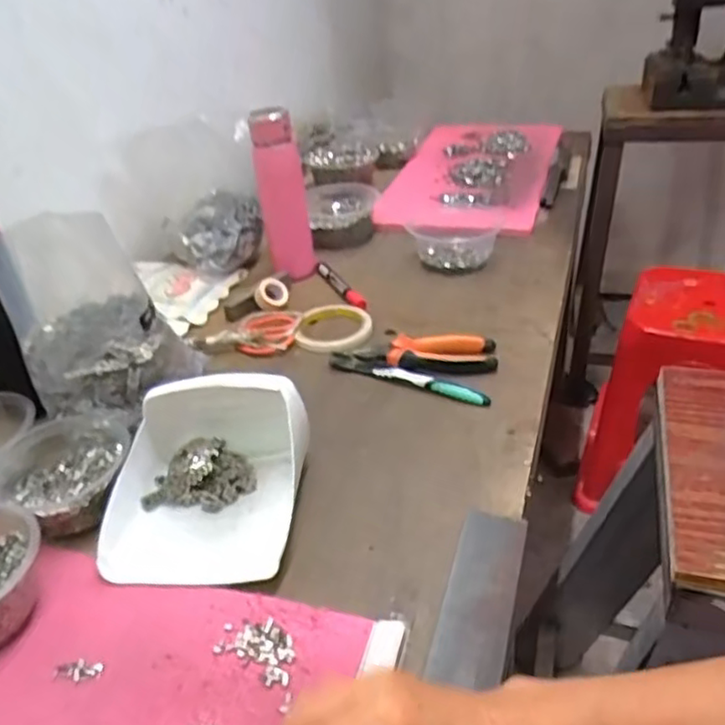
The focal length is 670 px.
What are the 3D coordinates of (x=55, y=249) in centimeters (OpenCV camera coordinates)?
(-28.4, -10.4, 62.2)

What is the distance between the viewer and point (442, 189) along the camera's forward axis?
1.12 meters

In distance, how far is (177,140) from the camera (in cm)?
92.6

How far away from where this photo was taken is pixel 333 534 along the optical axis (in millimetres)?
542

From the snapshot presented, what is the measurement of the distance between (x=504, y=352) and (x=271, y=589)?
1.227ft

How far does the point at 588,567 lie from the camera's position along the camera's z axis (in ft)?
2.91

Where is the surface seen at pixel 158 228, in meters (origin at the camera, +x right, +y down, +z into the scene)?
(-0.309, -0.202, 1.017)

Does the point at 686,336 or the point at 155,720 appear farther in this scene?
the point at 686,336

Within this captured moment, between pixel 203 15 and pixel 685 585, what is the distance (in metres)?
1.14

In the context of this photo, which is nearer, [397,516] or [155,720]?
[155,720]

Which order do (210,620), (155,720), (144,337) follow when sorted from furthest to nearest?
(144,337) > (210,620) > (155,720)

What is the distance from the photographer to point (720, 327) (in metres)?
1.21

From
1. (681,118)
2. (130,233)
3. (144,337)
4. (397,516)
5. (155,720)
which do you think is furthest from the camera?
(681,118)

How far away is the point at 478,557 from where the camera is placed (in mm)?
507

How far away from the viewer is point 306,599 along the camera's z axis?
484 millimetres

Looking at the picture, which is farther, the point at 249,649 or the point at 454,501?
the point at 454,501

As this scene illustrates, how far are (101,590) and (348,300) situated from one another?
467 millimetres

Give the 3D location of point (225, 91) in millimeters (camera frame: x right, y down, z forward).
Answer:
(-262, -519, 1285)

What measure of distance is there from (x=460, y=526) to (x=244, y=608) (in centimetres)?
17.7

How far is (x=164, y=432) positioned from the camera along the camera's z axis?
0.64 metres

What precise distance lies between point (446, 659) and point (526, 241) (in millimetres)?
676

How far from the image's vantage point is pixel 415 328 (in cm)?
82.7

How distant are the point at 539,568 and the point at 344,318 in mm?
787
